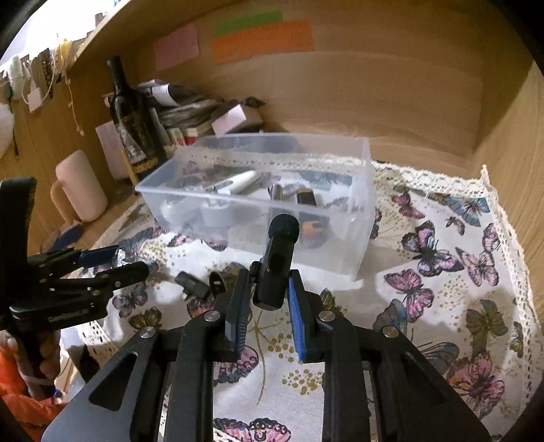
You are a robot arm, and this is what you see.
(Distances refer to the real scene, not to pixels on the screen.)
Tell me the distance between the spot at pixel (168,235) and the spot at pixel (103,225).

21.1cm

Tell me the distance between the camera and the spot at pixel (418,287).

15.5cm

i need the depth for the spot at pixel (103,225)

33.0cm

